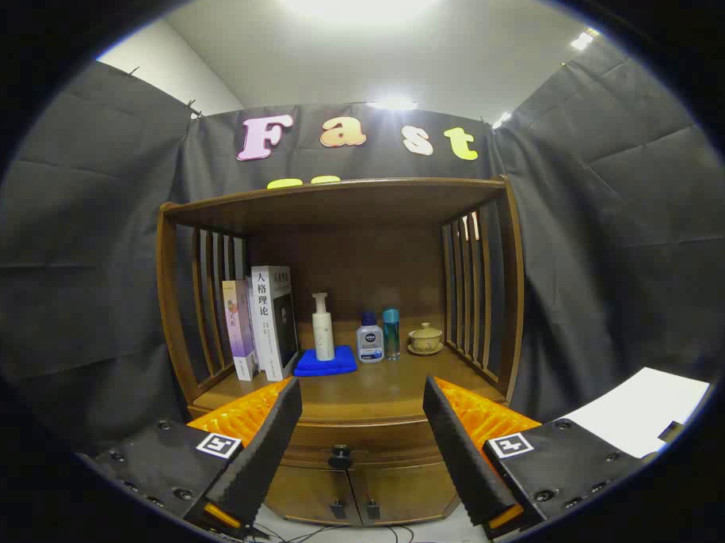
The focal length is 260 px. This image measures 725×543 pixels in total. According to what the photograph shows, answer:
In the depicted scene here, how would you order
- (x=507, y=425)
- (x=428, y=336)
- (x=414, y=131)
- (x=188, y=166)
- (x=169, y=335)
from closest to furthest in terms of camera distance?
(x=507, y=425) < (x=169, y=335) < (x=428, y=336) < (x=188, y=166) < (x=414, y=131)

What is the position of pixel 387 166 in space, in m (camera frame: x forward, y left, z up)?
(1.143, -0.118, 0.575)

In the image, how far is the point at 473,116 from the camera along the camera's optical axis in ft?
4.30

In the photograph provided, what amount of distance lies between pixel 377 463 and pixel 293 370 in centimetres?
31.2

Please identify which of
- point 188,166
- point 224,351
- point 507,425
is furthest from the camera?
point 188,166

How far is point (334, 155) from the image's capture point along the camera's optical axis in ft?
3.64

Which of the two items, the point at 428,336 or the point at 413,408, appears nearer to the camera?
the point at 413,408

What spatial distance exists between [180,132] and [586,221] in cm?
197.6

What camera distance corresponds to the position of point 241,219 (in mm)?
456

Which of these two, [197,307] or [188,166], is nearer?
[197,307]

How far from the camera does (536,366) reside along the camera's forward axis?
0.90 meters

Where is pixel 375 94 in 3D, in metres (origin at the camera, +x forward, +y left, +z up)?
(1.321, -0.073, 1.339)

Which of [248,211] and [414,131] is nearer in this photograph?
[248,211]

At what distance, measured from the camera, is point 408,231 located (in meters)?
0.69

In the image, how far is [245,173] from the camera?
3.432ft

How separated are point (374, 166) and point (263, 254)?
2.491ft

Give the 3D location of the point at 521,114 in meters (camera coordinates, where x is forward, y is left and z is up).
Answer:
(1.067, -0.961, 1.121)

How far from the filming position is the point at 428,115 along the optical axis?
1.21 m

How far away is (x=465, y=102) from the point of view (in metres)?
1.31

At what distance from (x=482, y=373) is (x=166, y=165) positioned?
4.720 feet

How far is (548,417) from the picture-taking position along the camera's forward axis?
0.75 m

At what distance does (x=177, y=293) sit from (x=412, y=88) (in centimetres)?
190.3

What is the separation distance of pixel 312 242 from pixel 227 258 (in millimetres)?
230
